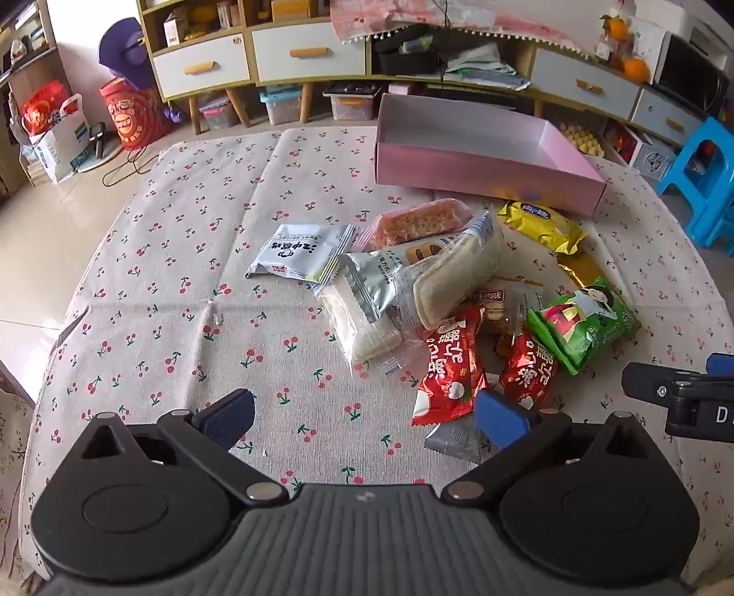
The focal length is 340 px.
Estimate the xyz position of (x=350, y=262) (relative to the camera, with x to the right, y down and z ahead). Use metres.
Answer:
(-0.009, -0.033, 0.224)

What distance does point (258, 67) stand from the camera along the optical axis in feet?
2.860

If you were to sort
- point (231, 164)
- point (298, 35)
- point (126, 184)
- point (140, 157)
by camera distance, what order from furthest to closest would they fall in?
point (140, 157), point (126, 184), point (298, 35), point (231, 164)

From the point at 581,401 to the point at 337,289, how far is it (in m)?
0.201

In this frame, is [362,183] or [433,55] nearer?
[362,183]

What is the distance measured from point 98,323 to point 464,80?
3.699 feet

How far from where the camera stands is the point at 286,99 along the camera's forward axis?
1021mm

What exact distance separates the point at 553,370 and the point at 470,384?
0.202 feet

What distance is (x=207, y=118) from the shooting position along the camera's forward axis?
3.481 feet

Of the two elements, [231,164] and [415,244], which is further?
[231,164]

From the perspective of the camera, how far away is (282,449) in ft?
0.653

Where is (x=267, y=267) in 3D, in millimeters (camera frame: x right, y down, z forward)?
(-76, -35, 263)

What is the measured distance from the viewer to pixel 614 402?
0.210 m

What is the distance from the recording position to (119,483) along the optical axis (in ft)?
0.165

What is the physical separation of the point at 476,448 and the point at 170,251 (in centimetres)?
32.0

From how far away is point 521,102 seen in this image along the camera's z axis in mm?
1031

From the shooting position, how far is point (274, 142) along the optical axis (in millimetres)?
407

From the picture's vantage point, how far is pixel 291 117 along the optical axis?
3.568 ft

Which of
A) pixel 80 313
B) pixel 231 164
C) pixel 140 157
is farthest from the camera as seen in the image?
pixel 140 157

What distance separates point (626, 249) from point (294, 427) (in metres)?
0.393

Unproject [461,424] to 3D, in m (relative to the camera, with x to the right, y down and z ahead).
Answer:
(0.058, 0.067, 0.190)

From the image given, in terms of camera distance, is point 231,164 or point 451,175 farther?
point 231,164
